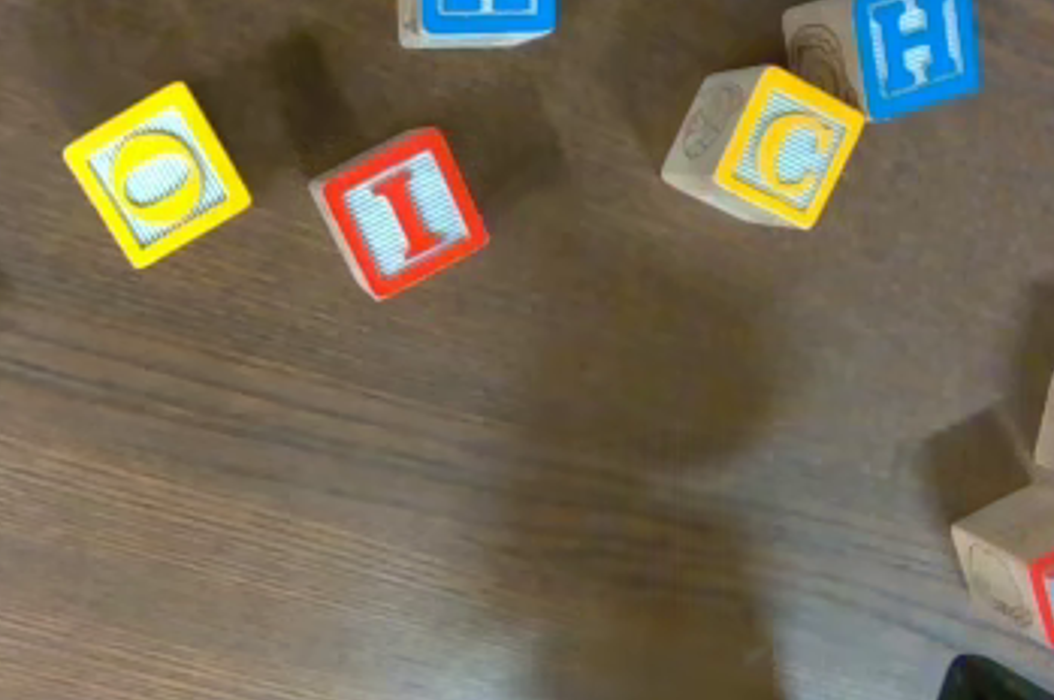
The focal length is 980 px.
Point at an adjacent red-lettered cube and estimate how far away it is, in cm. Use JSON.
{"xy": [397, 203], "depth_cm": 22.0}
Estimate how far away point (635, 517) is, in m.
0.282
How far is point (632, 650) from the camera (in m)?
0.291
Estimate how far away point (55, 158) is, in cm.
23.7
